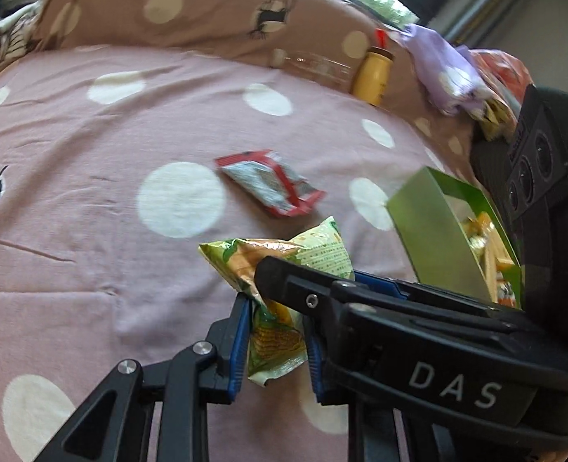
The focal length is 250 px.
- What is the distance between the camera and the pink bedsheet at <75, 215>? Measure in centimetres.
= 13
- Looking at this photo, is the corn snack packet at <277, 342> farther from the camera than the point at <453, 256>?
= No.
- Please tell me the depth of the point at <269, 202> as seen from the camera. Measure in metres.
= 0.19
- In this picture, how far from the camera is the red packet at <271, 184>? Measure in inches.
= 8
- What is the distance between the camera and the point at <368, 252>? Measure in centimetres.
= 23
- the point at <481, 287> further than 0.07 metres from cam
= Yes.
